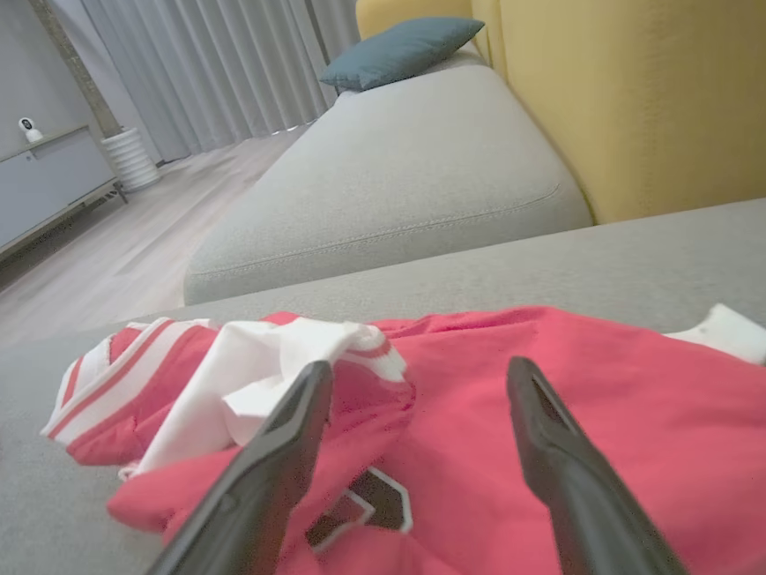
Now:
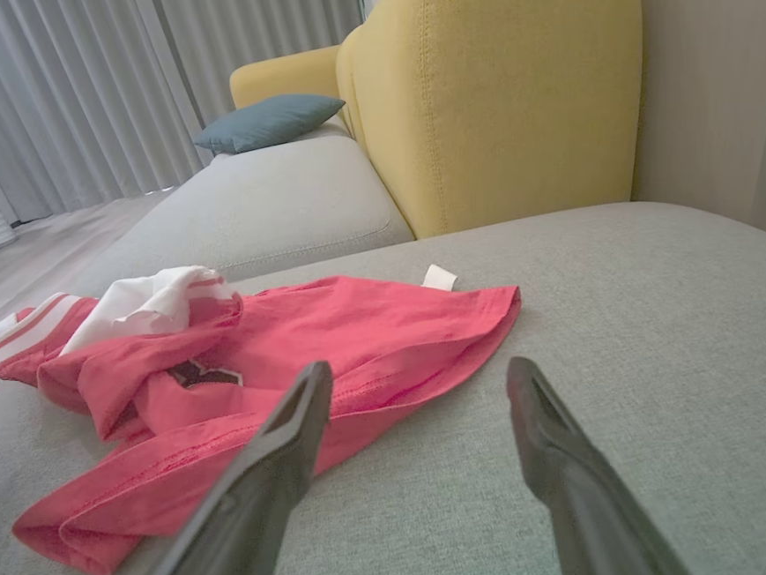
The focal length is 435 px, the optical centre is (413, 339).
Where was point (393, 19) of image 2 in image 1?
out of view
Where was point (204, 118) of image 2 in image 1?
[329, 53]
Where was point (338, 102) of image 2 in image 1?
[476, 24]
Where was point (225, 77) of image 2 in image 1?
[351, 4]
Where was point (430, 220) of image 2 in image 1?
[624, 186]
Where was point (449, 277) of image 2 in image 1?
[761, 336]
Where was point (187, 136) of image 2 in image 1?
[312, 73]
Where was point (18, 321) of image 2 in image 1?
[109, 363]
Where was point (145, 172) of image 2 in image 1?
[272, 111]
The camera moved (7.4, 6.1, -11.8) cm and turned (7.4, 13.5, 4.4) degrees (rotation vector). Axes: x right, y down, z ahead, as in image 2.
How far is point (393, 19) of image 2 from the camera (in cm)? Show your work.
Same point in image 1: out of view, so can't triangulate
Depth by eye ≈ 54.4 cm
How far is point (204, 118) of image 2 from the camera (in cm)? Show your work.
Same point in image 1: (329, 53)
Lens distortion: small
Without the rotation = (329, 53) rotated by (-7.4, -13.5, -4.4) degrees = (206, 120)
Shift in x = 206 − 204 = 2 px, too small to triangulate
Depth by eye ≈ 330.3 cm
